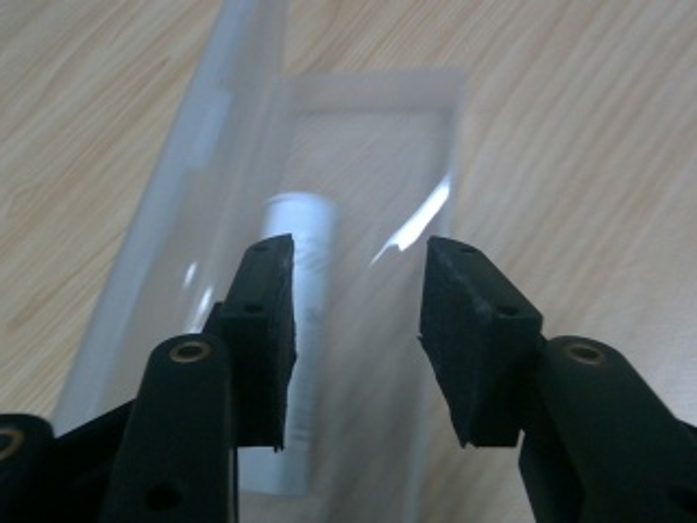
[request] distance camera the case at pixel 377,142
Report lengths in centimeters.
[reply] 18.9 centimeters or so.
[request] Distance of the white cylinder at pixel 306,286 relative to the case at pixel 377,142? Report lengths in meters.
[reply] Just about 0.071 meters.
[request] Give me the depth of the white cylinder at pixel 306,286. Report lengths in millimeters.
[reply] Around 152 millimeters.
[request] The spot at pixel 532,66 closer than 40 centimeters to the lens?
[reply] Yes
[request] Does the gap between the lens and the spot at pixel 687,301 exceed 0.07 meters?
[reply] Yes
